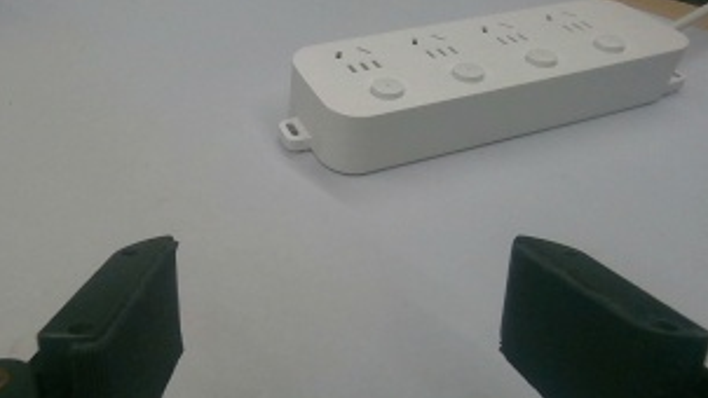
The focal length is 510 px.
Estimate how far from the lens the power strip at <409, 94> is. 221 mm
Tell me the actual length of the power strip at <409, 94>. 200 mm
